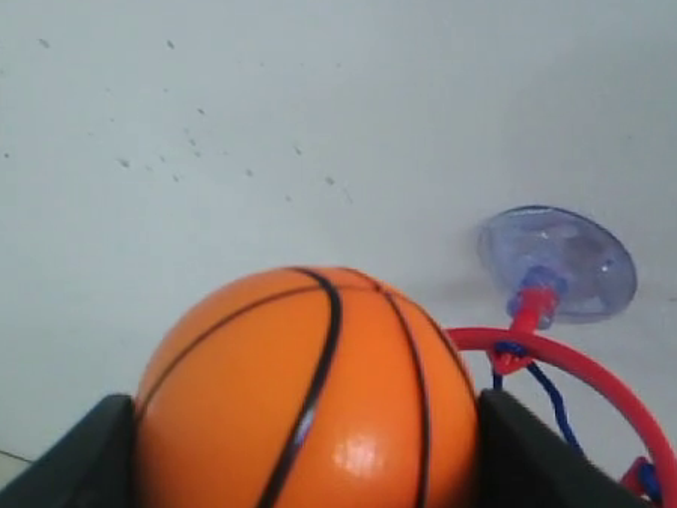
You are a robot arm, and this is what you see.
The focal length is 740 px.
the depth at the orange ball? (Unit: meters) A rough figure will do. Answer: 0.09 m
